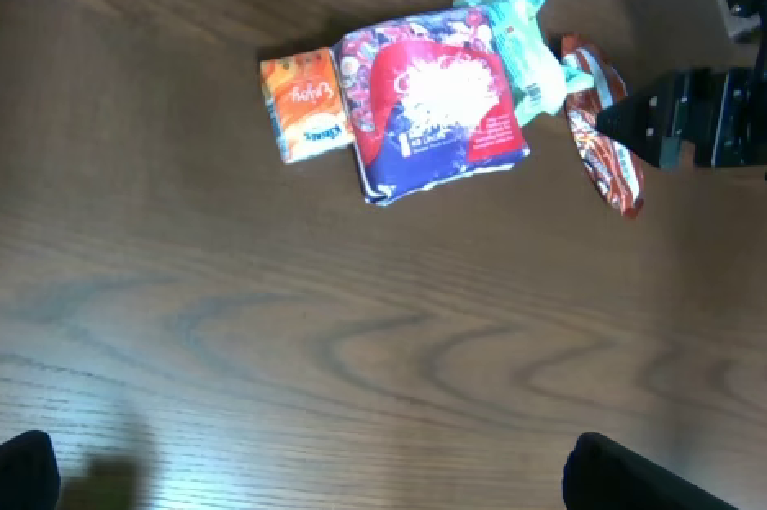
The alignment correction needed for the orange packet located at 300,79 in the gripper's own frame is 7 millimetres left and 30 millimetres up.
Along where the gripper points, the separation between its tips and the orange packet located at 300,79 is 337 millimetres.
